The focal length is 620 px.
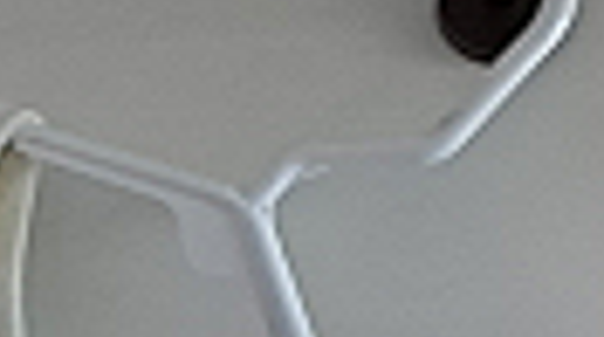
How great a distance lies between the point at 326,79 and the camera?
0.751 feet

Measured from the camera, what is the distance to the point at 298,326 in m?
0.20

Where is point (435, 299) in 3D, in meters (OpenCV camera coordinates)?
(0.042, 0.040, 0.193)

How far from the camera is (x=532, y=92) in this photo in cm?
20.9

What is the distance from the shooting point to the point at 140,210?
226 mm

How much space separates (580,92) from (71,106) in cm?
19.4

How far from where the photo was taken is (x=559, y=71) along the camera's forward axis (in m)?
0.21

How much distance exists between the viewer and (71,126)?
0.25 meters

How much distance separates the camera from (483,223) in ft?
0.65

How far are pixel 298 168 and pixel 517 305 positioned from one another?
0.08 metres

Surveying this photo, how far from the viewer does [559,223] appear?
0.19 metres

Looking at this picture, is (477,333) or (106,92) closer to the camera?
(477,333)

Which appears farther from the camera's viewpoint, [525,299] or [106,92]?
[106,92]

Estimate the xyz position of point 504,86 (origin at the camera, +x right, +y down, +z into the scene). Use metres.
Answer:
(0.070, -0.028, 0.208)

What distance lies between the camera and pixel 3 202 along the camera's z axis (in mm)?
209

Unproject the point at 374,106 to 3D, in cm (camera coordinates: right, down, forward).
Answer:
(2.6, -2.2, 22.0)

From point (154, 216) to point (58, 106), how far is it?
0.228 feet

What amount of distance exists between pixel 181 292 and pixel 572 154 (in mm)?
138

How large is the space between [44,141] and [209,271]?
0.231 ft

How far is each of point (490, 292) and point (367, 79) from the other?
8.6cm
